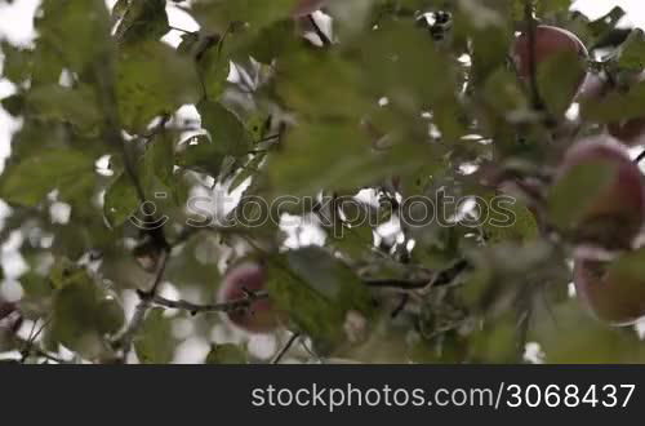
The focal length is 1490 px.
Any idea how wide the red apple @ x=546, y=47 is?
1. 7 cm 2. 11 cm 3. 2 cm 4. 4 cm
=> 1
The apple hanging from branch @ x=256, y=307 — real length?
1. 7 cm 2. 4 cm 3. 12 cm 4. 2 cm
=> 1
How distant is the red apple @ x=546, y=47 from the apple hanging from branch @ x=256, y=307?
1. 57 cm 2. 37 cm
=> 2
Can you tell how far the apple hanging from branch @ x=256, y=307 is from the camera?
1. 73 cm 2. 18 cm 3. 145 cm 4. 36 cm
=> 3
